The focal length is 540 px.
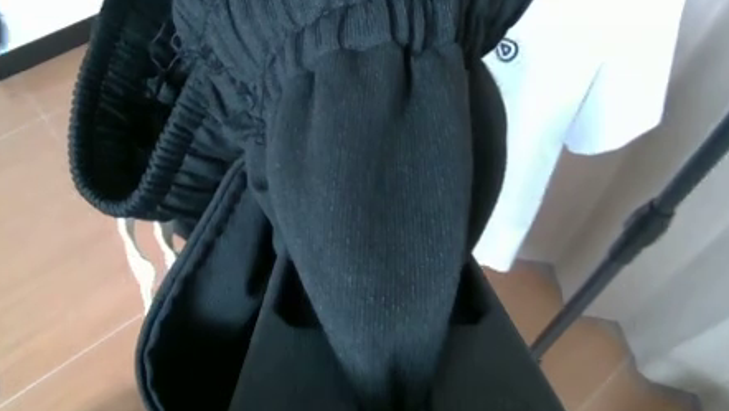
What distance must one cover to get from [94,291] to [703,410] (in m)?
1.481

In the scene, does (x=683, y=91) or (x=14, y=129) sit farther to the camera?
(x=14, y=129)

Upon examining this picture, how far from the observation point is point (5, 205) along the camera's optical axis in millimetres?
1403

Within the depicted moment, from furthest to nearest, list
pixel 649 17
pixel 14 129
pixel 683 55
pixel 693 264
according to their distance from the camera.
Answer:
pixel 14 129 > pixel 693 264 > pixel 683 55 > pixel 649 17

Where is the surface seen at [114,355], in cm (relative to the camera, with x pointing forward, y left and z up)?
(122.7, 58.8, -35.3)

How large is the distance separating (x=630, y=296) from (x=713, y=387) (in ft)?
0.791

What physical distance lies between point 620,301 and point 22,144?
1717mm

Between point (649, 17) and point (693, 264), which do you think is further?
point (693, 264)

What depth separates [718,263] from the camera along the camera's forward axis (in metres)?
1.067

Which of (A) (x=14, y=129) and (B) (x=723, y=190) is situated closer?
(B) (x=723, y=190)

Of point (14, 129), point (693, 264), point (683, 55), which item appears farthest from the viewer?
point (14, 129)

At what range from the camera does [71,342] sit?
122.0cm

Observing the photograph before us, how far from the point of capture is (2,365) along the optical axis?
1155 mm

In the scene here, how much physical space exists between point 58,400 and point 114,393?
0.117 metres

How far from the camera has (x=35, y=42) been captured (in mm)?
1696

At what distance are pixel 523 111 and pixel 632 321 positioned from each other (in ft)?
2.947

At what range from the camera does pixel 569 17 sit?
607 millimetres

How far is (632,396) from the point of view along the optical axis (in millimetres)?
1303

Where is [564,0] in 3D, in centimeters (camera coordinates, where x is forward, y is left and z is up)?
(59.7, -22.0, 22.6)

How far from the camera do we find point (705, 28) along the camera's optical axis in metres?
0.858

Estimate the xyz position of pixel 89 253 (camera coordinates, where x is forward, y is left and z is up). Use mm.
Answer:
(1375, 732, -128)

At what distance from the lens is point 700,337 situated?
1.186 meters

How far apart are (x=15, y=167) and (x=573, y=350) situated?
5.264 feet
